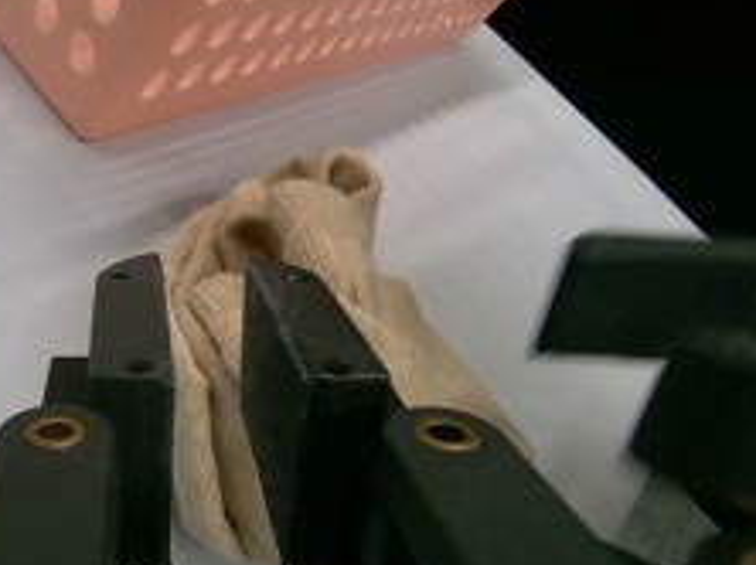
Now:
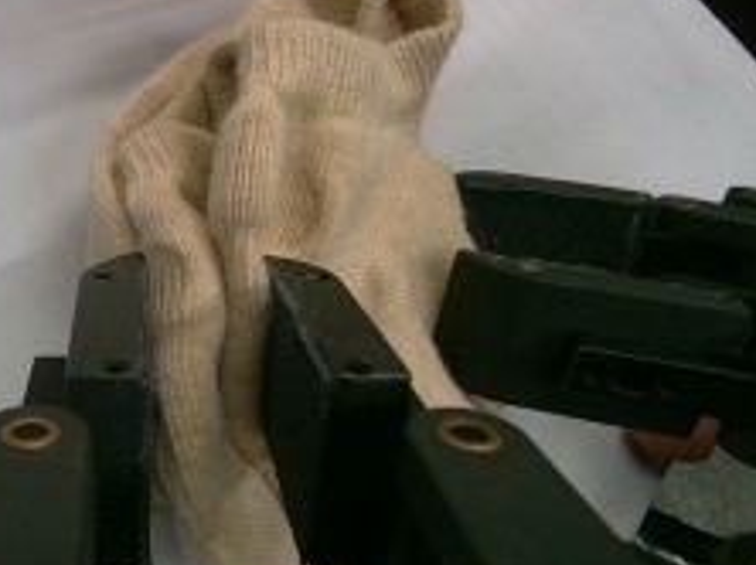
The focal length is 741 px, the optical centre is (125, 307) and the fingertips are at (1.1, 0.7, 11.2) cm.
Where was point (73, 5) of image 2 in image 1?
[98, 175]
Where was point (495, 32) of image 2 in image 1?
[445, 187]
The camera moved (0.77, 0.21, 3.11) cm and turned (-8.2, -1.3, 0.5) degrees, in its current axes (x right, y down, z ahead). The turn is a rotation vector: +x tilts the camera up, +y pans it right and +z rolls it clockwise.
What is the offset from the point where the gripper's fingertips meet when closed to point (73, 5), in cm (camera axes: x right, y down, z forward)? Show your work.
In image 1: (98, 175)
Lens distortion: small
Without the rotation = (98, 175) rotated by (8.2, 1.3, -0.5) degrees = (113, 62)
Disparity in y = 62 − 5 = 57 px
Pixels from centre = 62 − 307 = -245 px
Depth = (focal length × move down − pixels from centre × move ahead) / disparity = (741 × 0.21 − (-245) × 3.11) / 57 = (155.61 − (-761.95)) / 57 = 917.56 / 57 = 16.1 cm
Right of the camera = (x − centre x) × depth / focal length = (73 − 125) × 16.1 / 741 = -1.1 cm
Down from the camera = (y − centre y) × depth / focal length = (5 − 307) × 16.1 / 741 = -6.6 cm
Offset = (right, down, depth) − fingertips = (-1.1, -6.6, 16.1) − (1.1, 0.7, 11.2) = (-2.2, -7.3, 4.9) cm
Between the fingers? no
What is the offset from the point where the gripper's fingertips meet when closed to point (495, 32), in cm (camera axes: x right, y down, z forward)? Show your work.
In image 1: (445, 187)
Lens distortion: small
Without the rotation = (445, 187) rotated by (8.2, 1.3, -0.5) degrees = (475, 70)
Disparity in y = 70 − 32 = 38 px
Pixels from centre = 70 − 307 = -237 px
Depth = (focal length × move down − pixels from centre × move ahead) / disparity = (741 × 0.21 − (-237) × 3.11) / 38 = (155.61 − (-737.07)) / 38 = 892.68 / 38 = 23.5 cm
Right of the camera ≈ 11.9 cm
Down from the camera ≈ -8.8 cm
Offset = (right, down, depth) − fingertips = (11.9, -8.8, 23.5) − (1.1, 0.7, 11.2) = (10.8, -9.5, 12.3) cm
Between the fingers? no
